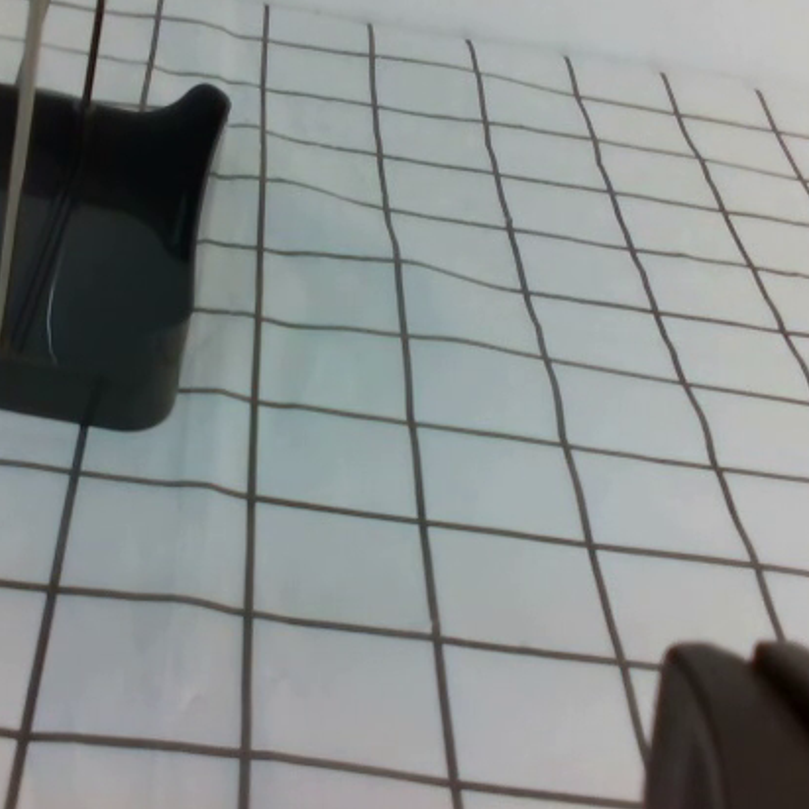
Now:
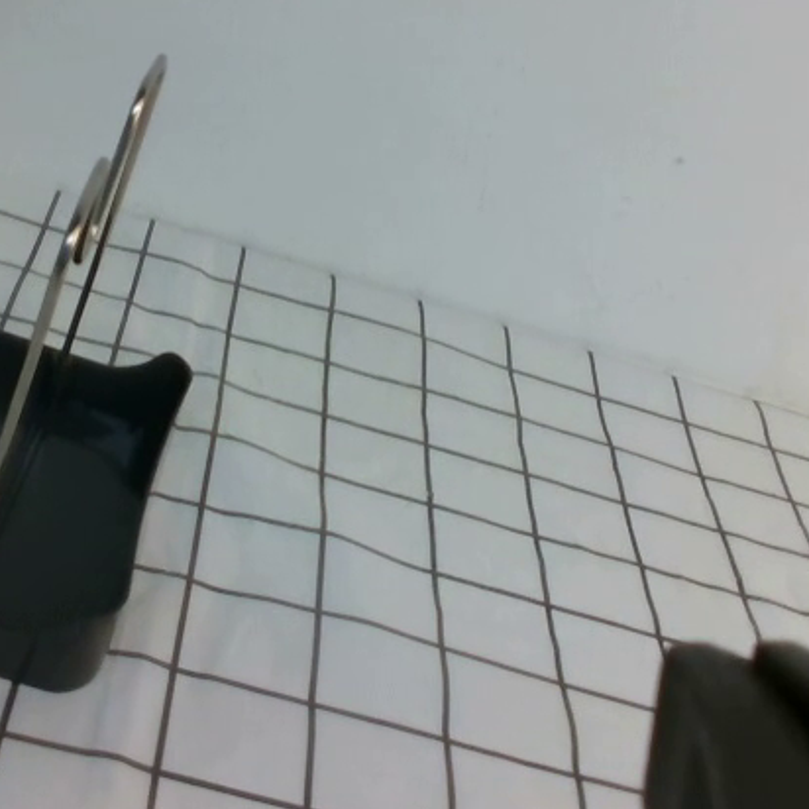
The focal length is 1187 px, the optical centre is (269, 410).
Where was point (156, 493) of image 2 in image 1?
[207, 241]
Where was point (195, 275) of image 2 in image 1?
[217, 34]
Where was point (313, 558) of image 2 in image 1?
[390, 287]
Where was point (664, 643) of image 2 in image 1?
[791, 337]
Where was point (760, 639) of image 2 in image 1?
out of view
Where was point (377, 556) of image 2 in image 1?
[461, 281]
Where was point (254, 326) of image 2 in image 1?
[290, 79]
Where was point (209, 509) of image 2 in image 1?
[268, 251]
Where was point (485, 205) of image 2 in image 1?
out of view
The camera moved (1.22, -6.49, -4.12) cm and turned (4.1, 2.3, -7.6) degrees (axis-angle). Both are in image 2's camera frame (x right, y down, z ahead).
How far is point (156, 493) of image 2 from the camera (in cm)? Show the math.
Match in image 1: (207, 241)
Lens distortion: small
With the camera's turn undone = (207, 241) rotated by (-4.1, -2.3, 7.6) degrees = (177, 317)
Disparity in y = 317 - 493 = -176 px
Pixels from centre = 317 - 410 = -93 px
Depth = (focal length * move down - pixels from centre * move ahead) / disparity = (1187 * (-6.49) - (-93) * (-4.12)) / (-176) = (-7703.63 - 383.16) / (-176) = -8086.79 / (-176) = 45.9 cm
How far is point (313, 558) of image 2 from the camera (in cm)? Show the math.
Match in image 1: (390, 287)
Lens distortion: small
With the camera's turn undone = (390, 287) rotated by (-4.1, -2.3, 7.6) degrees = (351, 386)
Disparity in y = 386 - 558 = -172 px
Pixels from centre = 386 - 410 = -24 px
Depth = (focal length * move down - pixels from centre * move ahead) / disparity = (1187 * (-6.49) - (-24) * (-4.12)) / (-172) = (-7703.63 - 98.88) / (-172) = -7802.51 / (-172) = 45.4 cm
